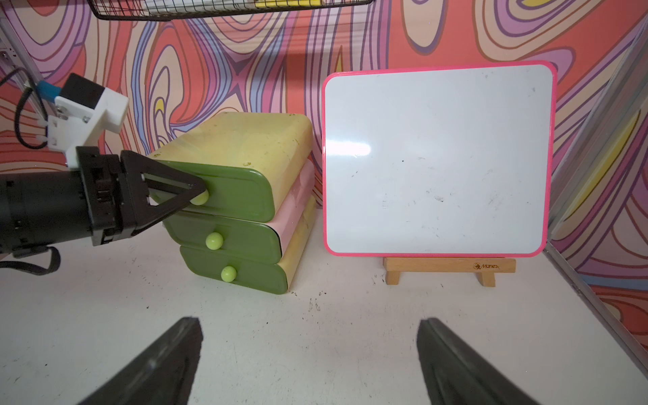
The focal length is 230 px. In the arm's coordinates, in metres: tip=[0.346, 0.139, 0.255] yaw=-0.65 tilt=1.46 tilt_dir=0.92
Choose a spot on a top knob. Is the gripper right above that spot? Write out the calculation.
Top knob: at (201, 198)
Going straight down, the gripper lands: below the picture
Offset right in the picture ≈ -0.144 m
Offset up in the picture ≈ 0.191 m
Picture right, in the arm's axes = (cos(yaw), sin(yaw)) = (cos(-0.65), sin(-0.65)) = (0.796, -0.605)
Picture up, in the arm's axes = (-sin(yaw), cos(yaw)) = (0.605, 0.796)
Move = offset right × picture right + offset up × picture up = -0.144 × (0.796, -0.605) + 0.191 × (0.605, 0.796) = (0.001, 0.239) m
Goal = tip + move = (0.346, 0.139) + (0.001, 0.239) = (0.347, 0.378) m
Length of the move = √(0.001² + 0.239²) = 0.239 m
Lined up (within 0.02 m)? 0.239 ≥ 0.02, so no
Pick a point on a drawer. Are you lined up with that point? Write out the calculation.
Drawer: at (253, 140)
Going straight down, the gripper lands: below the picture
Offset right in the picture ≈ -0.086 m
Offset up in the picture ≈ 0.262 m
Picture right, in the arm's axes = (cos(yaw), sin(yaw)) = (cos(-0.65), sin(-0.65)) = (0.796, -0.605)
Picture up, in the arm's axes = (-sin(yaw), cos(yaw)) = (0.605, 0.796)
Move = offset right × picture right + offset up × picture up = -0.086 × (0.796, -0.605) + 0.262 × (0.605, 0.796) = (0.090, 0.261) m
Goal = tip + move = (0.346, 0.139) + (0.090, 0.261) = (0.436, 0.400) m
Length of the move = √(0.090² + 0.261²) = 0.276 m
Lined up (within 0.02 m)? 0.276 ≥ 0.02, so no
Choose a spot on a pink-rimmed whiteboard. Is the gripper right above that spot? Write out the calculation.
Pink-rimmed whiteboard: at (438, 157)
Going straight down, the gripper lands: below the picture
Offset right in the picture ≈ 0.196 m
Offset up in the picture ≈ 0.287 m
Picture right, in the arm's axes = (cos(yaw), sin(yaw)) = (cos(-0.65), sin(-0.65)) = (0.796, -0.605)
Picture up, in the arm's axes = (-sin(yaw), cos(yaw)) = (0.605, 0.796)
Move = offset right × picture right + offset up × picture up = 0.196 × (0.796, -0.605) + 0.287 × (0.605, 0.796) = (0.330, 0.110) m
Goal = tip + move = (0.346, 0.139) + (0.330, 0.110) = (0.676, 0.249) m
Length of the move = √(0.330² + 0.110²) = 0.348 m
Lined up (within 0.02 m)? 0.348 ≥ 0.02, so no
